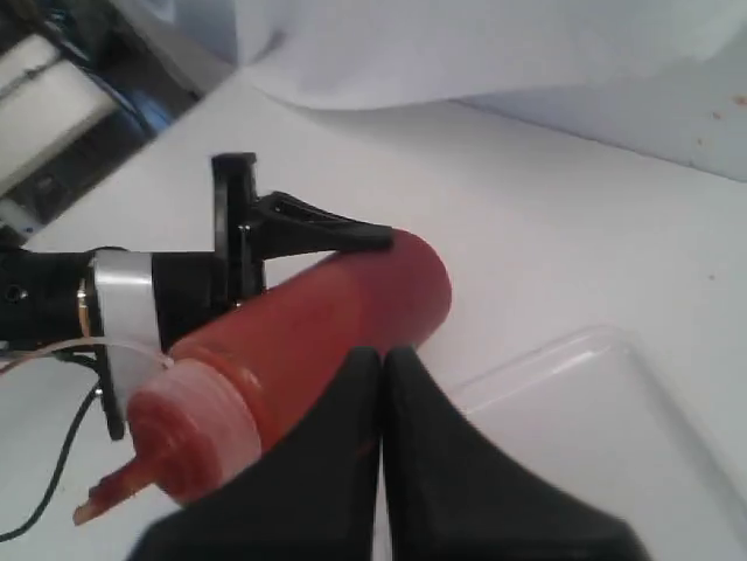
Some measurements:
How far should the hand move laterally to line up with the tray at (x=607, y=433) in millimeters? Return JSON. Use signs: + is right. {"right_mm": 143}
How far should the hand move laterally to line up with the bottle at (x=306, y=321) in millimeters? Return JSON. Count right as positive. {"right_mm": -28}
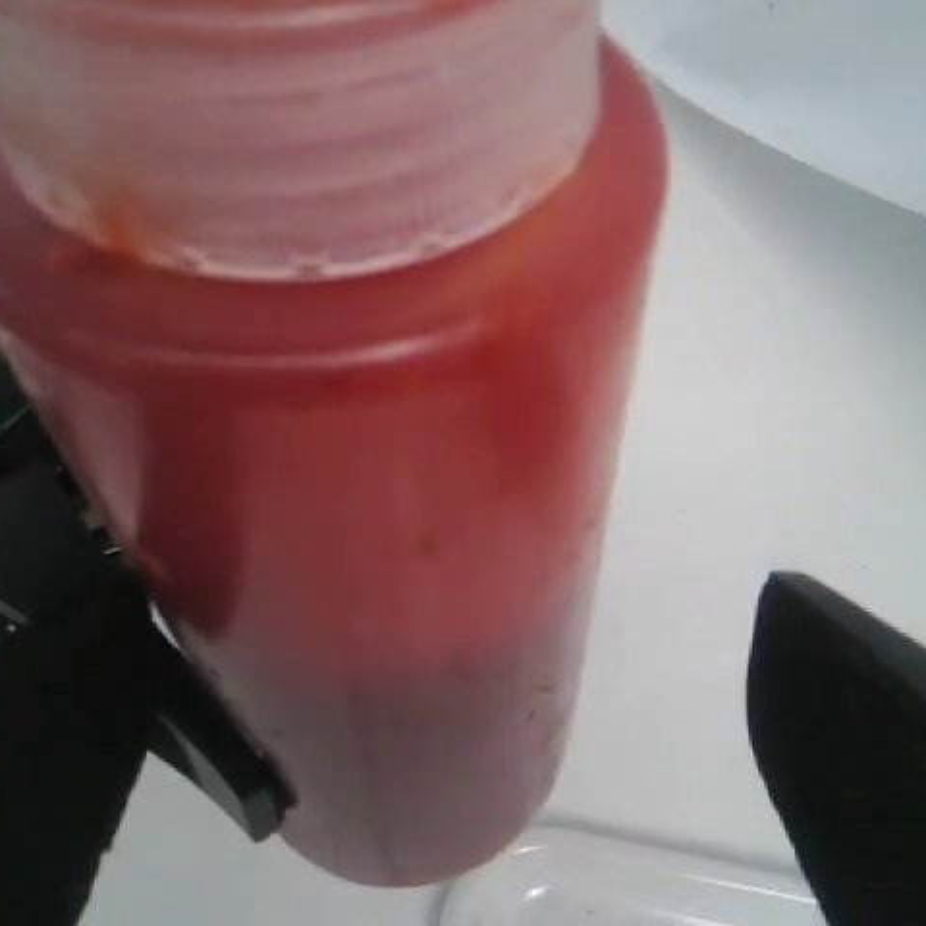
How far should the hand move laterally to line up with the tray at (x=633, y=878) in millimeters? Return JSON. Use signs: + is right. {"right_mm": 59}
